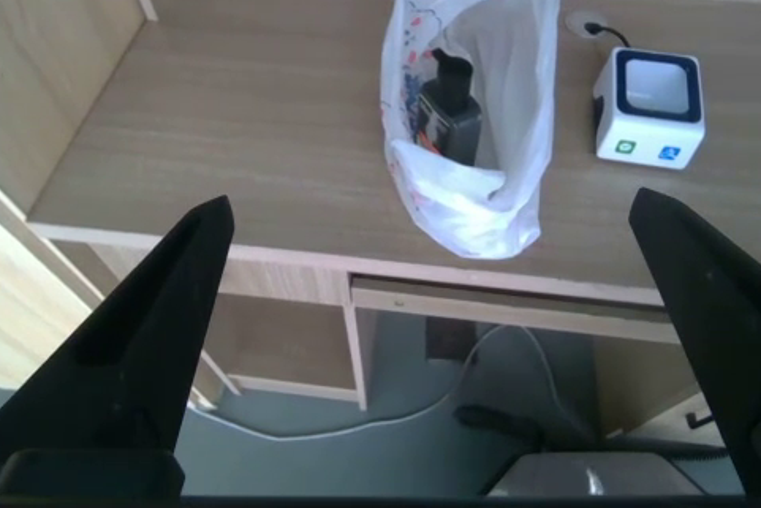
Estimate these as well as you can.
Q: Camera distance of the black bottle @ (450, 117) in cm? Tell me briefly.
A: About 47.4 cm from the camera.
